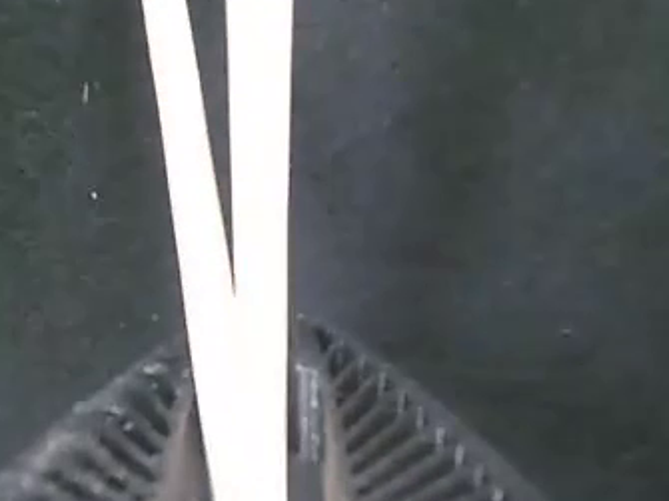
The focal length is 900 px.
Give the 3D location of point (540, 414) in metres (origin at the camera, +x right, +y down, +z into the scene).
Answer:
(0.041, 0.032, 0.181)

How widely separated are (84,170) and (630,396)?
0.114 metres

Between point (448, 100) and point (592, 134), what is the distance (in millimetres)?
29

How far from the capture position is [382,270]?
0.563 feet

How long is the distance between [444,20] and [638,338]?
0.073 metres

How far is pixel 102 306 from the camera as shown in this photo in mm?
166

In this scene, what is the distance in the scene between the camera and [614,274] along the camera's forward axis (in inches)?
6.99

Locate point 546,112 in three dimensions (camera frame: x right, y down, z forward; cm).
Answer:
(4.0, -2.6, 17.0)

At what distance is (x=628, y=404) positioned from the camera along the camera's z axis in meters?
0.183

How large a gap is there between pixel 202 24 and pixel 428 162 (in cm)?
4.8

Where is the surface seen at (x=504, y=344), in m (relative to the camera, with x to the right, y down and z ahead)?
(0.033, 0.018, 0.177)

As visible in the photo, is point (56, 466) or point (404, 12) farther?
point (404, 12)

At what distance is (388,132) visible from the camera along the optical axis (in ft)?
0.548

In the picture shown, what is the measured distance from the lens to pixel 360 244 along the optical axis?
17.0 cm

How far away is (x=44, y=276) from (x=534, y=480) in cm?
10.3

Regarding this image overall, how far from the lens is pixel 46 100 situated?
6.24 inches

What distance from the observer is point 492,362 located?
0.584ft

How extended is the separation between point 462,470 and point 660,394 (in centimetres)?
10.0

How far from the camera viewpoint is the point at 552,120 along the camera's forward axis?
170 mm

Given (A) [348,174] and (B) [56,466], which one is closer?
(B) [56,466]
